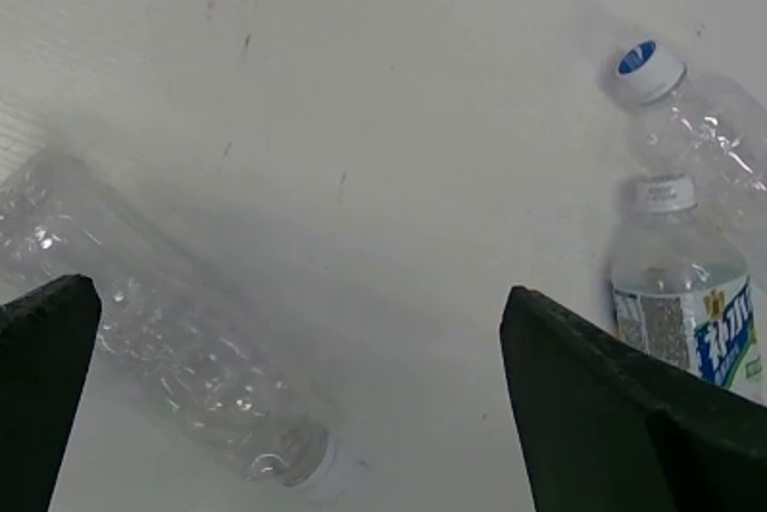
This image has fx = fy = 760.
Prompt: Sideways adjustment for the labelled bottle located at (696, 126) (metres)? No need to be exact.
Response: right 0.24 m

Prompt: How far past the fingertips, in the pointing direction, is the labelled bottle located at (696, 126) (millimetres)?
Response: about 265 mm

